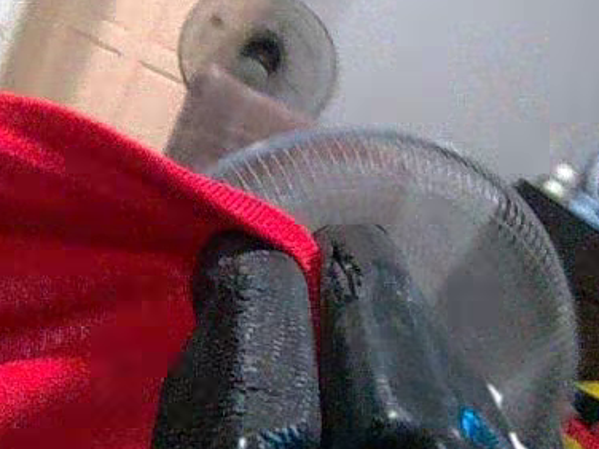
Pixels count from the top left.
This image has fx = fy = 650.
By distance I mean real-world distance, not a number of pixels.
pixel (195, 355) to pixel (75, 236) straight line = 4.8 cm
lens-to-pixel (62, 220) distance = 10.3 cm
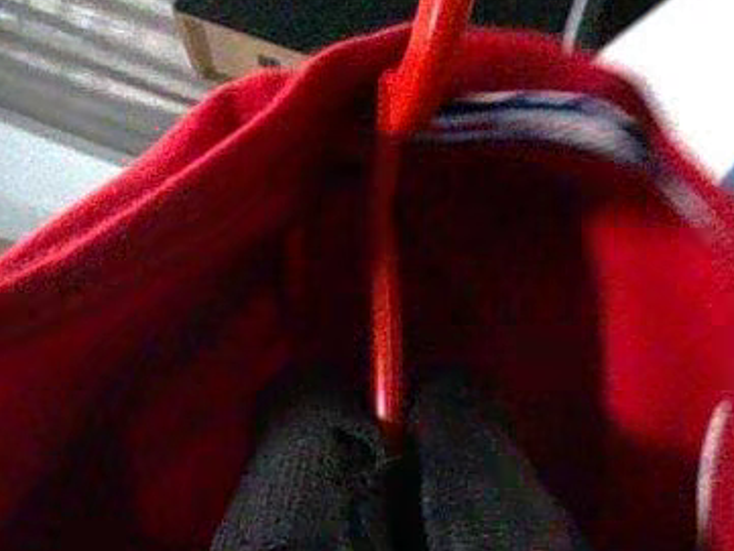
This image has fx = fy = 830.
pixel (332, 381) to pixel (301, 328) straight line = 2.3 cm
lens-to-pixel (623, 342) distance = 9.9 cm
